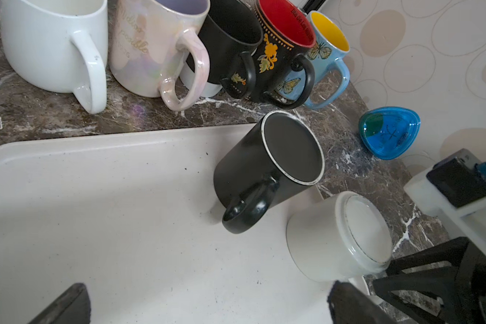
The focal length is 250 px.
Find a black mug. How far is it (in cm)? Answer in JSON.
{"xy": [271, 166], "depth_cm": 22.3}
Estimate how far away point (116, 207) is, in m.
0.234
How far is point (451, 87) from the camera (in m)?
0.539
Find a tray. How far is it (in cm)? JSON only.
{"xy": [100, 211], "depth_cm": 22.6}
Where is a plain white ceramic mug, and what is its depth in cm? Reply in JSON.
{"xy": [54, 23], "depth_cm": 20.1}
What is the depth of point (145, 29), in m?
0.235
